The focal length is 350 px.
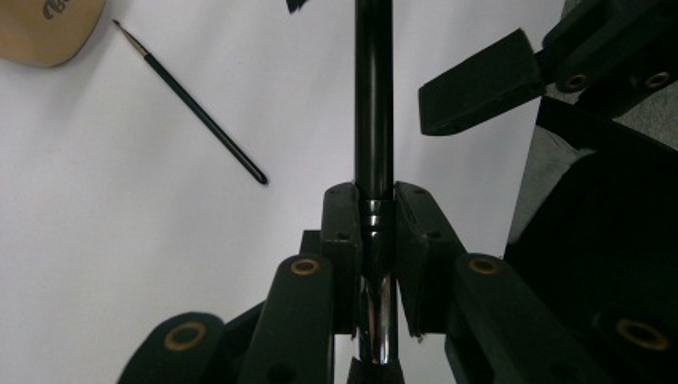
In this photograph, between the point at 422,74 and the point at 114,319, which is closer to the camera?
the point at 114,319

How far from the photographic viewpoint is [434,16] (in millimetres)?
239

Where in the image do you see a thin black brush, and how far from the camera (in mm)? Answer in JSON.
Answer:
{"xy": [192, 104], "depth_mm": 216}

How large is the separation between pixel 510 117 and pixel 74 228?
11.01 inches

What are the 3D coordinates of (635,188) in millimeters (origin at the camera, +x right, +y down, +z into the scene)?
(231, -3, 268)

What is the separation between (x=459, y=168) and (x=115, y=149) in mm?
214

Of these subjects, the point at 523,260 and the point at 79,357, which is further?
the point at 523,260

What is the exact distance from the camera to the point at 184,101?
217 mm

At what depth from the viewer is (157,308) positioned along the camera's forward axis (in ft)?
0.644

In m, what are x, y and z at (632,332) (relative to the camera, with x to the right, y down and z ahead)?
(0.048, 0.023, 0.056)

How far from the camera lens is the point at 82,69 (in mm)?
221

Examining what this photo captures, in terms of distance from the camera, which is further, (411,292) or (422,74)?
(422,74)

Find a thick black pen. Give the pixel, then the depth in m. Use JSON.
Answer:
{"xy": [373, 104], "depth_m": 0.087}

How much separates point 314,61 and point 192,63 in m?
0.079

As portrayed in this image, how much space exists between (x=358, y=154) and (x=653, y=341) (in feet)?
0.214

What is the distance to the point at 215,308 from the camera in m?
0.198

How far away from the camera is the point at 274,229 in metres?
0.208

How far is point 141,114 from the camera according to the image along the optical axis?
0.712 ft

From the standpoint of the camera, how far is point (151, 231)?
204 millimetres
